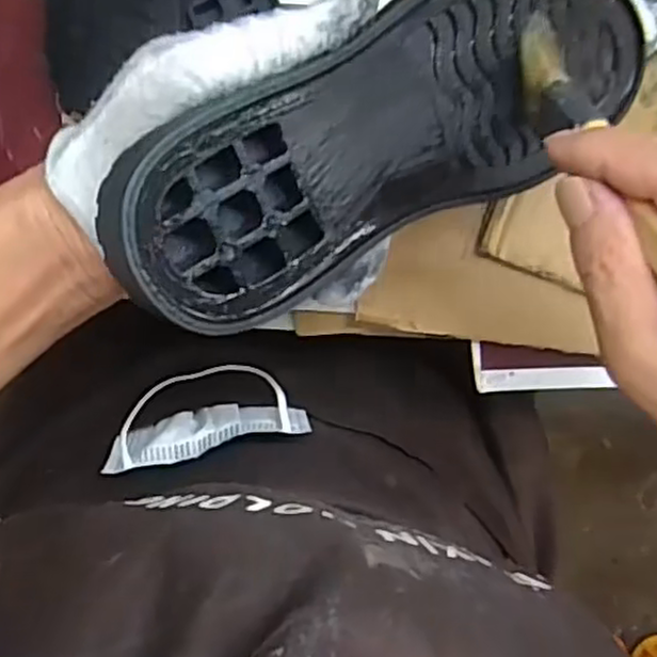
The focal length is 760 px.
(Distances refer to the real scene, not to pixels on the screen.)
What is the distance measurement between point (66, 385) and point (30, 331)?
15.7 centimetres

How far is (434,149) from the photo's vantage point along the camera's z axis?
255 mm

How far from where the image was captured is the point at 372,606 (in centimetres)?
18.2

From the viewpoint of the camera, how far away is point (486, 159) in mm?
274

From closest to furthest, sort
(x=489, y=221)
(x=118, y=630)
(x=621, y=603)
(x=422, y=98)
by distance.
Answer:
(x=118, y=630) < (x=422, y=98) < (x=489, y=221) < (x=621, y=603)

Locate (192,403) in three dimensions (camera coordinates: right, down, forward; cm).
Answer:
(-6.6, 3.6, 37.0)

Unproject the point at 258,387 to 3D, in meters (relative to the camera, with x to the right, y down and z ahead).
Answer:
(-0.034, 0.028, 0.368)

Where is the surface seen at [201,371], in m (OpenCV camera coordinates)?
(-0.063, 0.021, 0.377)

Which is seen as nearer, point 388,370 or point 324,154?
point 324,154

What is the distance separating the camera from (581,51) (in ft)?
0.943

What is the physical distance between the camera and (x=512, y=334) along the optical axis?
15.17 inches

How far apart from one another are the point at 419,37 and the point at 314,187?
63mm

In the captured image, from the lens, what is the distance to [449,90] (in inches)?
10.02

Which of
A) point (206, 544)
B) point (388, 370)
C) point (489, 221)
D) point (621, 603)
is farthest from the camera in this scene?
point (621, 603)

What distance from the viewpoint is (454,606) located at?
0.201m

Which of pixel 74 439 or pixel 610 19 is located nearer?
pixel 610 19

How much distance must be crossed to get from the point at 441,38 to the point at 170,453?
20.4 cm

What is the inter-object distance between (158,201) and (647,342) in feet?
0.463

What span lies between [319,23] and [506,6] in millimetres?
82

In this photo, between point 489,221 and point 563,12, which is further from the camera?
point 489,221

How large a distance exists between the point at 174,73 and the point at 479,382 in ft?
0.784

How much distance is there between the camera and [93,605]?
0.198 metres

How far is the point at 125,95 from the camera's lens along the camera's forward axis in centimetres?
21.7
